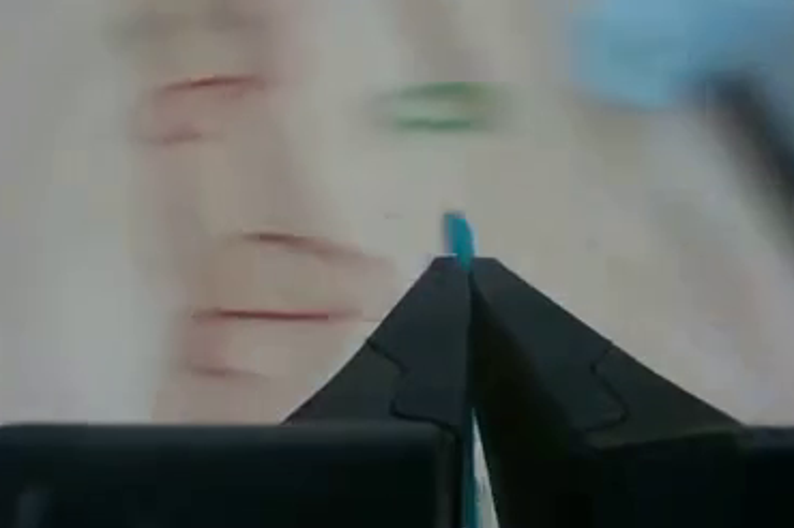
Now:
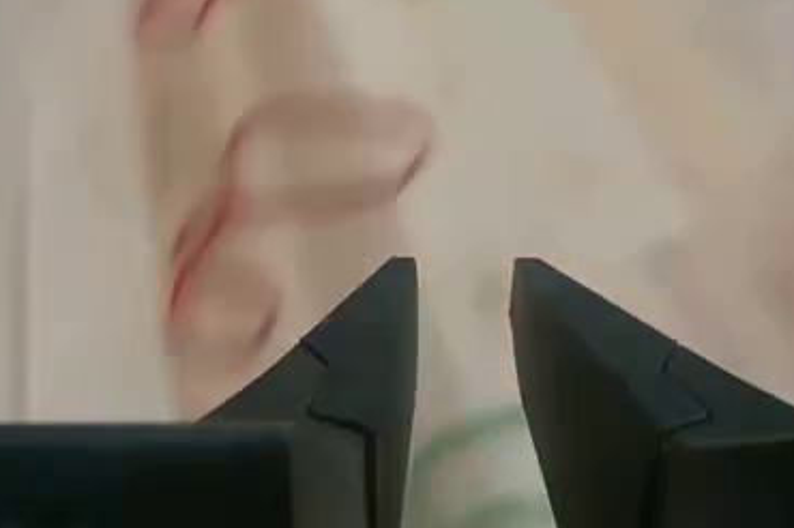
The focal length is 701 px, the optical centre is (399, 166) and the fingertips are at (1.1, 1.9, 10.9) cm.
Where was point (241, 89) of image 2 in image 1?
[231, 202]
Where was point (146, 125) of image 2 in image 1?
[149, 218]
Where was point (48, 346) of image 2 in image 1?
[71, 402]
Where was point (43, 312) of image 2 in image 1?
[66, 372]
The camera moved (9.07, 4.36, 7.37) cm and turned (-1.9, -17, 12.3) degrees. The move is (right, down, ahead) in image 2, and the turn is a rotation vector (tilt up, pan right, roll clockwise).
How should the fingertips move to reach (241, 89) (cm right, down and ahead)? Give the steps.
Same point in image 1: (231, 202)
Lens distortion: small
With the camera's turn undone = (231, 202) rotated by (1.9, 17, -12.3) degrees = (449, 190)
Parallax in x = 449 - 241 = 208 px
Pixels from centre = 449 - 399 = 50 px
Depth = (focal length · move right - pixels from centre · move ahead) / parallax = (701 · 9.07 - 50 · 7.37) / 208 = (6358.07 - 368.5) / 208 = 5989.57 / 208 = 28.8 cm
Right of the camera = (x - centre x) · depth / focal length = (241 - 399) · 28.8 / 701 = -6.5 cm
Down from the camera = (y - centre y) · depth / focal length = (89 - 166) · 28.8 / 701 = -3.2 cm
From the fingertips = (right, down, depth) - fingertips = (-6.5, -3.2, 28.8) - (1.1, 1.9, 10.9) = (-7.6, -5.1, 17.9) cm
Between the fingers? no
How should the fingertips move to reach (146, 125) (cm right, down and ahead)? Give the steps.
Same point in image 1: (149, 218)
Lens distortion: small
With the camera's turn undone = (149, 218) rotated by (1.9, 17, -12.3) degrees = (379, 220)
Parallax in x = 379 - 146 = 233 px
Pixels from centre = 379 - 399 = -20 px
Depth = (focal length · move right - pixels from centre · move ahead) / parallax = (701 · 9.07 - (-20) · 7.37) / 233 = (6358.07 - (-147.4)) / 233 = 6505.47 / 233 = 27.9 cm
Right of the camera = (x - centre x) · depth / focal length = (146 - 399) · 27.9 / 701 = -10.1 cm
Down from the camera = (y - centre y) · depth / focal length = (125 - 166) · 27.9 / 701 = -1.6 cm
From the fingertips = (right, down, depth) - fingertips = (-10.1, -1.6, 27.9) - (1.1, 1.9, 10.9) = (-11.2, -3.5, 17.0) cm
Between the fingers? no
